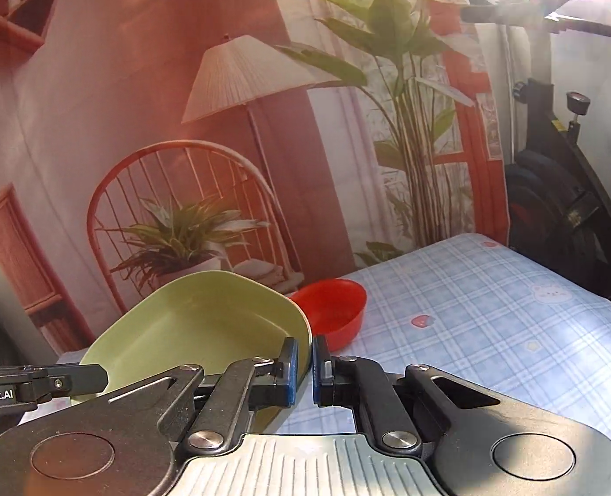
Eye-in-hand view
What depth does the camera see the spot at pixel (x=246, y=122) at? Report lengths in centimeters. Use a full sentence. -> The camera's distance to the spot at pixel (x=246, y=122) comes out to 53.4 cm.
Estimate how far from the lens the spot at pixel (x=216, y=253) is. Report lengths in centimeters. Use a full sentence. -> The spot at pixel (x=216, y=253) appears at a camera distance of 62.6 cm.
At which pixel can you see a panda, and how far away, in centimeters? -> This image doesn't seem to have a panda in it.
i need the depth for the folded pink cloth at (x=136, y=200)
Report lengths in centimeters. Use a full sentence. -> The camera can't see the folded pink cloth from here.
